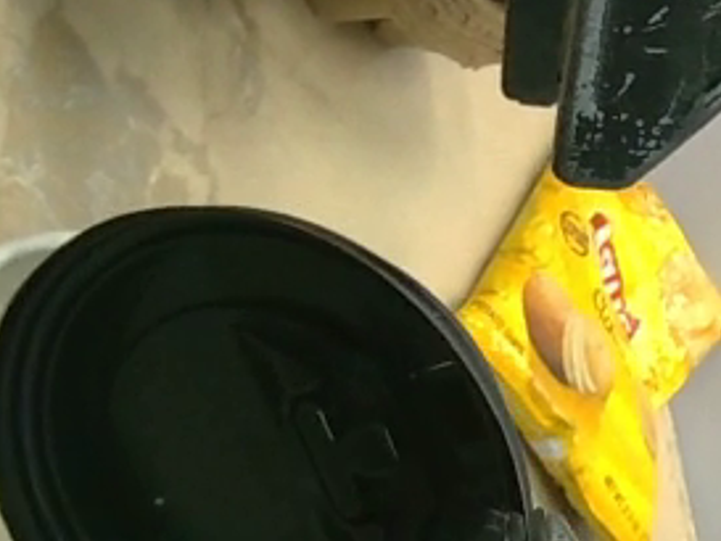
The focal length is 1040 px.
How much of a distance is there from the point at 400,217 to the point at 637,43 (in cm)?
29.4

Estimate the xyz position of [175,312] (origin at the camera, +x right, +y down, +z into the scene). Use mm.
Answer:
(-28, 7, 167)

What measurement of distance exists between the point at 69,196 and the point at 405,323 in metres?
0.175

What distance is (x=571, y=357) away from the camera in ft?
1.554

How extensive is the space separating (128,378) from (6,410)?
0.018 metres

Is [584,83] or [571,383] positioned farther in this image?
[571,383]

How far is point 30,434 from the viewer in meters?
0.163

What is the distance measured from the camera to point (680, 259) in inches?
24.27

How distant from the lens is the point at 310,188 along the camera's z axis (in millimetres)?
395

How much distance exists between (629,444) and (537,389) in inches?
3.07

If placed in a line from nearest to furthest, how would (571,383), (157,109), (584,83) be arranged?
1. (584,83)
2. (157,109)
3. (571,383)

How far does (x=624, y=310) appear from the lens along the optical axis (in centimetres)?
59.2

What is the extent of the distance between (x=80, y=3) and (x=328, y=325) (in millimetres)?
202

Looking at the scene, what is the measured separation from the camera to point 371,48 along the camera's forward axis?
454 millimetres

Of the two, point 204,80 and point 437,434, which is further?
point 204,80

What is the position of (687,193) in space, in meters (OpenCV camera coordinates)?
(0.208, -0.050, 0.653)

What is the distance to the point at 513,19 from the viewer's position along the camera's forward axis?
23.6 cm

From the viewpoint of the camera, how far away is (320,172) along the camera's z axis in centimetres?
40.4

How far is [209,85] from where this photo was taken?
14.39 inches

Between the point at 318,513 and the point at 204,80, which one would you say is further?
the point at 204,80

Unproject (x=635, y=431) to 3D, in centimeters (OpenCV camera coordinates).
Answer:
(13.8, 8.0, 50.9)

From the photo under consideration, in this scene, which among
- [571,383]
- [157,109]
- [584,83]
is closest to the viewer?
[584,83]

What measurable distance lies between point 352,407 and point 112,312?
0.039 metres
